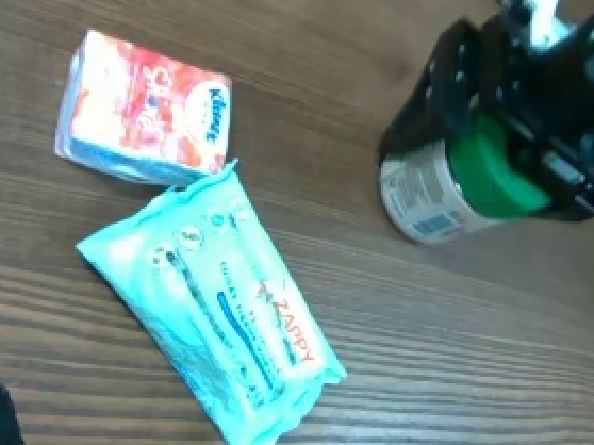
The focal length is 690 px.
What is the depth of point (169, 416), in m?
0.297
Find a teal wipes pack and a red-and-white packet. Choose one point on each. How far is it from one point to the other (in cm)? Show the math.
Teal wipes pack: pixel (188, 260), depth ≈ 29.2 cm
Red-and-white packet: pixel (145, 116), depth ≈ 30.4 cm
Offset across the image ≈ 6.6 cm
Depth offset = 30.4 - 29.2 = 1.2 cm
Straight-line distance = √(offset across the image² + depth offset²) = √(6.6² + 1.2²) = 6.7 cm
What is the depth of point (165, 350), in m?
0.303
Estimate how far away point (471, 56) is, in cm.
36.1
